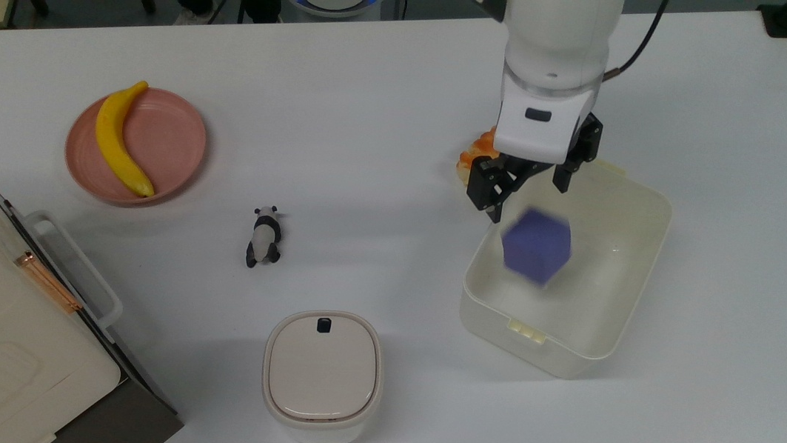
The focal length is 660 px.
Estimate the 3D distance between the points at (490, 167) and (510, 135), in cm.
10.1
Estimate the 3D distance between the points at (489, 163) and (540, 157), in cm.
10.7
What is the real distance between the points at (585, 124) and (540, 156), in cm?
15.2
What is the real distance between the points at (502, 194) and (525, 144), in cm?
14.8
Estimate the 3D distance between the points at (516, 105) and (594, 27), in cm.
9.2
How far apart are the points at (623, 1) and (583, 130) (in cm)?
19.8
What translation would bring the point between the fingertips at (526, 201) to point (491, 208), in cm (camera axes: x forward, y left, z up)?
-3.7, 4.6, -1.2
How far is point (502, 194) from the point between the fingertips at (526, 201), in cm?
7.1
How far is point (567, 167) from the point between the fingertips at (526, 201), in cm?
7.1
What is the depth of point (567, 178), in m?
0.743
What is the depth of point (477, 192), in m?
0.708
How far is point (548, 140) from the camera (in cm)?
55.6
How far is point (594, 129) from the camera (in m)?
0.682
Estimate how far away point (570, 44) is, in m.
0.512
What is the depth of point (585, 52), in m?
0.526
